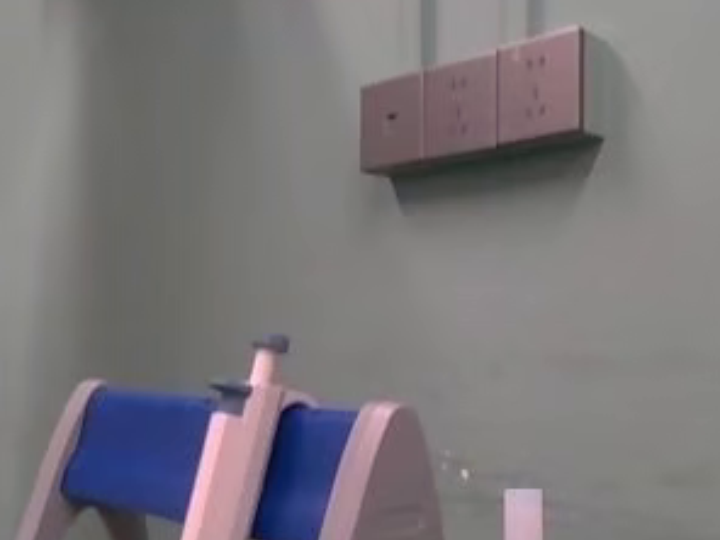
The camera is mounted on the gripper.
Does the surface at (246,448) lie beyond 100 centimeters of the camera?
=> no
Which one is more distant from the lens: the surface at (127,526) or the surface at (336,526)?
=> surface at (127,526)
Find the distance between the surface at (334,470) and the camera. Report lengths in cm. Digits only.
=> 44.5
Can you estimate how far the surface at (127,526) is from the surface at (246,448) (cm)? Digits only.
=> 22.1
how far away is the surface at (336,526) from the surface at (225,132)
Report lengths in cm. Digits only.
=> 85.9
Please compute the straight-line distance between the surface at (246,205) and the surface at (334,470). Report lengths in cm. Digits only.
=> 74.5
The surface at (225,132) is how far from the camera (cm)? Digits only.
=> 120.9
